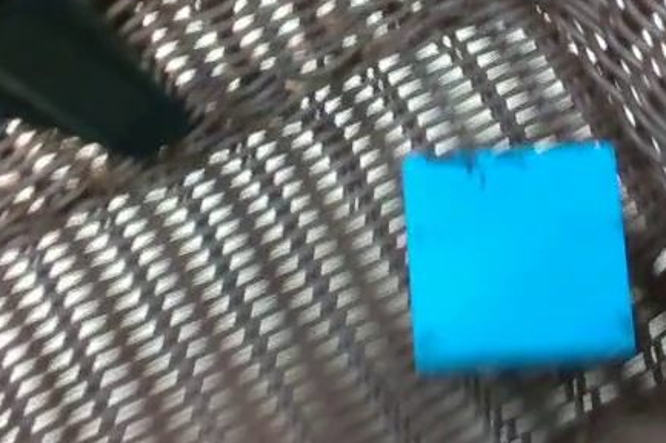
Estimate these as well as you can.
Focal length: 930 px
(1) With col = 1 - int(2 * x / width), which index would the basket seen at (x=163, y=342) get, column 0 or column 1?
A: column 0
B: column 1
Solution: B
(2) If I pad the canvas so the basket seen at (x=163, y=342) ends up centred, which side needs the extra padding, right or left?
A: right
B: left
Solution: B
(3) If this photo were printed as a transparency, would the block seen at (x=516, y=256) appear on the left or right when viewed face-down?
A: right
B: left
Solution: B
